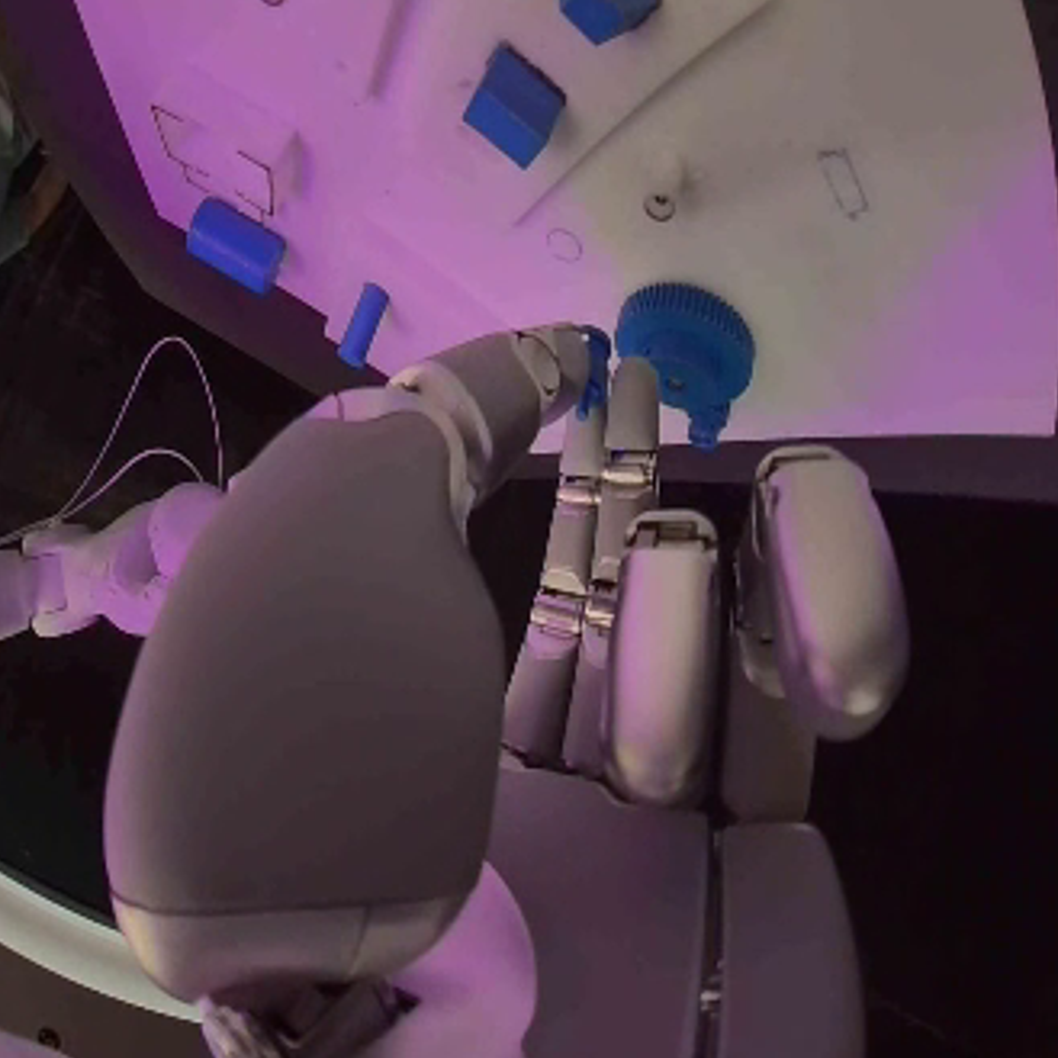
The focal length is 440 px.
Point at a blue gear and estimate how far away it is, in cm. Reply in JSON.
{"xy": [696, 342], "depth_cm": 14.8}
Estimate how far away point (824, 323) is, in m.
0.122
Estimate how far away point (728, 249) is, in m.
0.122
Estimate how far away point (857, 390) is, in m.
0.136
